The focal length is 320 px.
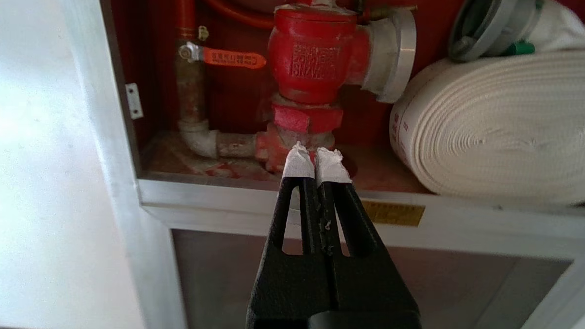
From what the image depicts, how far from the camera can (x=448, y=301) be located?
0.505m

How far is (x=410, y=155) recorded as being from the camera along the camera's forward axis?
16.17 inches

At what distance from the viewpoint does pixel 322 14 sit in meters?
0.345

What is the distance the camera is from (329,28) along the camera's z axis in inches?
13.74

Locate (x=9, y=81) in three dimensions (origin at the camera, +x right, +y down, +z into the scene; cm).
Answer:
(-51.2, -14.9, 56.1)

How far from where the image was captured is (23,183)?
0.667m

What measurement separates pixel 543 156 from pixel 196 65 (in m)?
0.460

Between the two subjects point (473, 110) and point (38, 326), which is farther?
point (38, 326)

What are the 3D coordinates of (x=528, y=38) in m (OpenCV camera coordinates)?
(0.275, -0.147, 0.373)

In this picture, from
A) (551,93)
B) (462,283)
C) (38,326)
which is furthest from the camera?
(38,326)

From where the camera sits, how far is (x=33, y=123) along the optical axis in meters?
0.601

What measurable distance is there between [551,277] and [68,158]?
0.878m

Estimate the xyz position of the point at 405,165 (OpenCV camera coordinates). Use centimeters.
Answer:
(16.0, 0.1, 45.3)

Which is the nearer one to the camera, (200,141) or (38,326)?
(200,141)

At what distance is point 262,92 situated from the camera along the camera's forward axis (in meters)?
0.501

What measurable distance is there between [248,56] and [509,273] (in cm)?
48.0

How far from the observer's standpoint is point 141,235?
44.3cm

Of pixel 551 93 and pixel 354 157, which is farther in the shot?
pixel 354 157

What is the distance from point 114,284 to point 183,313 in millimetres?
419

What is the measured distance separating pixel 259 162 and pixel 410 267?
27.0cm

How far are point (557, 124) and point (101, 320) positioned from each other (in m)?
1.137

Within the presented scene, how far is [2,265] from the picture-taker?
794 millimetres

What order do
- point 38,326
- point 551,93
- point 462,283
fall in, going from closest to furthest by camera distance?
point 551,93
point 462,283
point 38,326
